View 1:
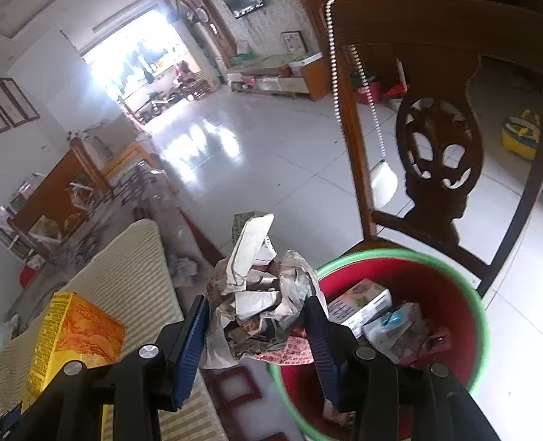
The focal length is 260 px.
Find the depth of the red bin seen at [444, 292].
Approx. 0.261m.
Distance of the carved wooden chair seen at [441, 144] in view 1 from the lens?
Approx. 0.344m.
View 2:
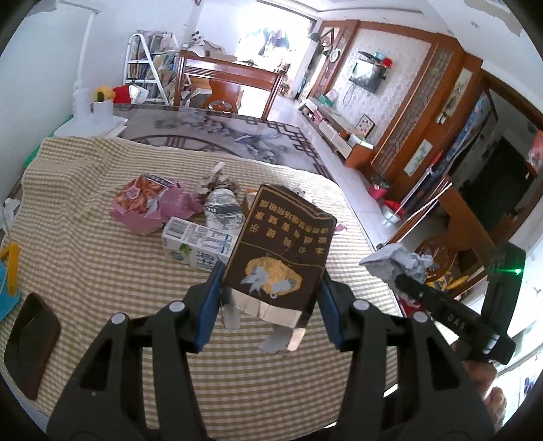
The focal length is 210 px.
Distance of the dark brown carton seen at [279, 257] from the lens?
Approx. 0.104m.
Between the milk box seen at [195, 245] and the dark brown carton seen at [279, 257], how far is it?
Approx. 0.167m.
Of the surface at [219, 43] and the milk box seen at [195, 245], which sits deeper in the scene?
The surface at [219, 43].
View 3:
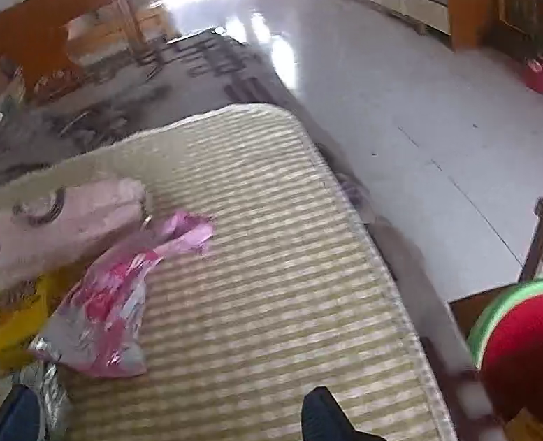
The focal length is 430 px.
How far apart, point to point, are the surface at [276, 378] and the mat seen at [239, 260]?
Approx. 0.096m.
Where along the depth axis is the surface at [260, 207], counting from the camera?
Approx. 0.336m.
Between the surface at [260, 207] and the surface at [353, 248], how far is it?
Approx. 0.085m.
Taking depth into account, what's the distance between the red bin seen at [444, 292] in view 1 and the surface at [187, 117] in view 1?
Approx. 4.365m.
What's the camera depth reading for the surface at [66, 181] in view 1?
Approx. 0.651m.
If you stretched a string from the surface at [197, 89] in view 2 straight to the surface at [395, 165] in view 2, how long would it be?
Approx. 2.387m.
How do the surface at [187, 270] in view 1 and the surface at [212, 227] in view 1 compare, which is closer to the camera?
The surface at [187, 270] in view 1.
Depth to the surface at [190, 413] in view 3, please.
Approx. 0.218m.
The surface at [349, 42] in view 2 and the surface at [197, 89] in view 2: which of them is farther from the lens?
The surface at [349, 42] in view 2.
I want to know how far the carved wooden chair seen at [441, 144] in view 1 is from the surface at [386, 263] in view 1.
Approx. 0.221m.
